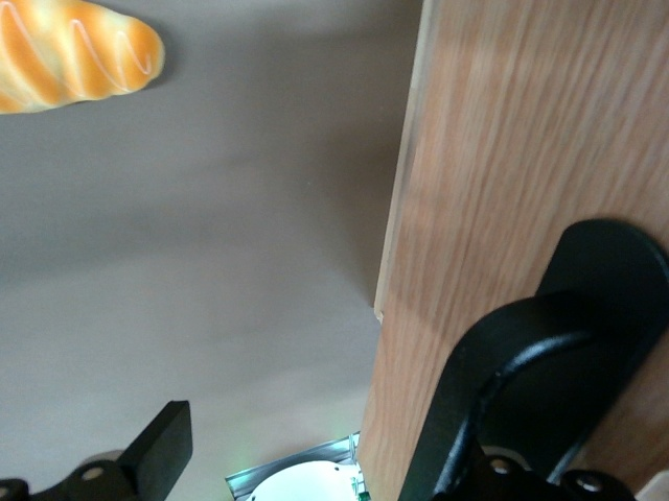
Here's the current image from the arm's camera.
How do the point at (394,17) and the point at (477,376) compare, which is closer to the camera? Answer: the point at (477,376)
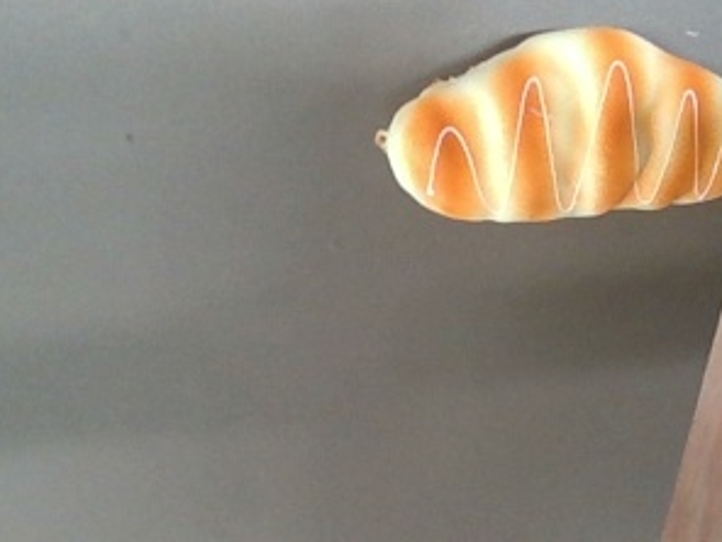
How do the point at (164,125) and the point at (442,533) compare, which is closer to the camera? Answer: the point at (164,125)
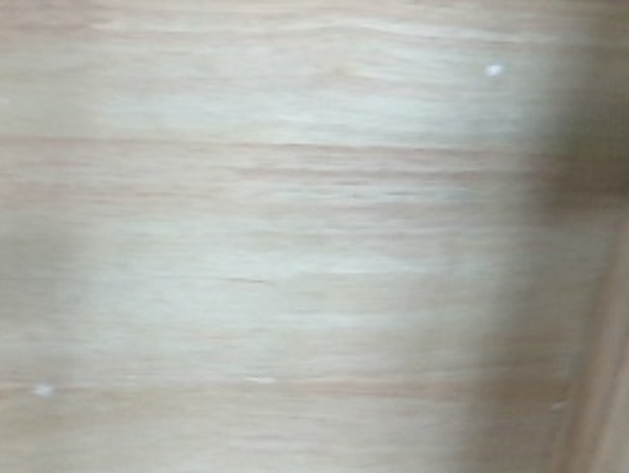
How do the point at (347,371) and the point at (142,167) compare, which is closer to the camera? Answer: the point at (142,167)
